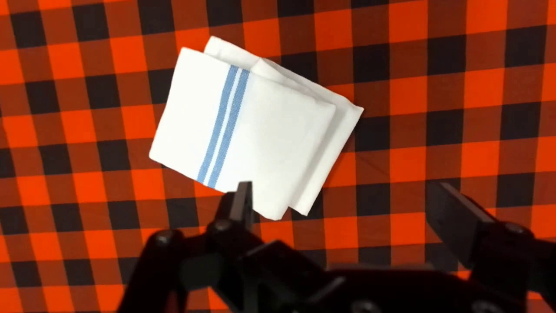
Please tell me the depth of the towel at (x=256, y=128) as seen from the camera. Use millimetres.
367 millimetres

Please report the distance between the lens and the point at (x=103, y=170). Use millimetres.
417 millimetres

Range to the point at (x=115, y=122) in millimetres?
402 millimetres

